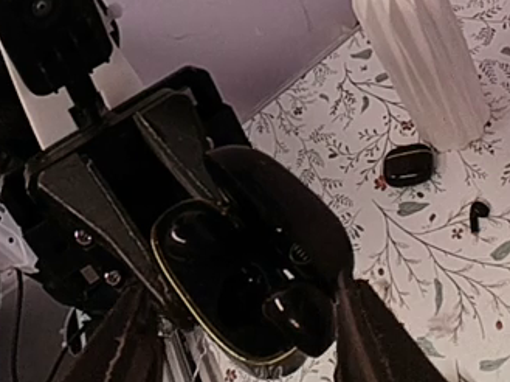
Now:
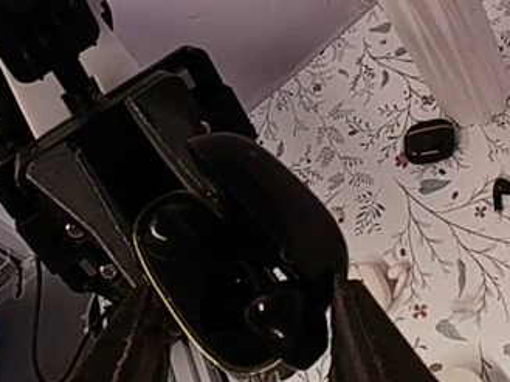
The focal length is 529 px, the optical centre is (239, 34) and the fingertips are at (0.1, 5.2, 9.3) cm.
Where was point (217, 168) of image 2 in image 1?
[235, 176]
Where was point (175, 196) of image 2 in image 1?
[191, 203]
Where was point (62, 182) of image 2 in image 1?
[75, 191]
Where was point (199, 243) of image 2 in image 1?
[216, 245]
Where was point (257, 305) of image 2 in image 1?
[273, 300]
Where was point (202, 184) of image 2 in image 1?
[212, 193]
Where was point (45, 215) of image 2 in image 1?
[52, 222]
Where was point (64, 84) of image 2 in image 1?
[74, 98]
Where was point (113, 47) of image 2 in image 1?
[121, 64]
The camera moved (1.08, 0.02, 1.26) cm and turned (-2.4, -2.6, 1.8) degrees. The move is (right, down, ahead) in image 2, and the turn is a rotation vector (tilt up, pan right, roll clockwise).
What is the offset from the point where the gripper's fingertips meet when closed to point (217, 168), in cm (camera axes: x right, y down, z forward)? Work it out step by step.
In image 1: (235, 176)
Lens distortion: small
Without the rotation = (235, 176) rotated by (2.4, 2.6, -1.8) degrees = (263, 152)
Parallax in x = 263 − 217 = 46 px
Pixels from centre = 263 − 239 = 24 px
Depth = (focal length × move right − pixels from centre × move ahead) ÷ parallax = (529 × 1.08 − 24 × 1.26) ÷ 46 = (571.32 − 30.24) ÷ 46 = 541.08 ÷ 46 = 11.8 cm
Right of the camera = (x − centre x) × depth ÷ focal length = (217 − 239) × 11.8 ÷ 529 = -0.5 cm
Down from the camera = (y − centre y) × depth ÷ focal length = (168 − 34) × 11.8 ÷ 529 = 3.0 cm
Offset = (right, down, depth) − fingertips = (-0.5, 3.0, 11.8) − (0.1, 5.2, 9.3) = (-0.6, -2.2, 2.5) cm
If I closed now, would that point be between the fingertips? no
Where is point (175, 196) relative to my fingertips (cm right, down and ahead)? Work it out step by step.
In image 1: (191, 203)
Lens distortion: small
Without the rotation = (191, 203) rotated by (2.4, 2.6, -1.8) degrees = (220, 179)
Parallax in x = 220 − 175 = 45 px
Pixels from centre = 220 − 239 = -19 px
Depth = (focal length × move right − pixels from centre × move ahead) ÷ parallax = (529 × 1.08 − (-19) × 1.26) ÷ 45 = (571.32 − (-23.94)) ÷ 45 = 595.26 ÷ 45 = 13.2 cm
Right of the camera ≈ -1.6 cm
Down from the camera ≈ 4.2 cm
Offset = (right, down, depth) − fingertips = (-1.6, 4.2, 13.2) − (0.1, 5.2, 9.3) = (-1.7, -1.0, 3.9) cm
If I closed now, would that point be between the fingertips? no
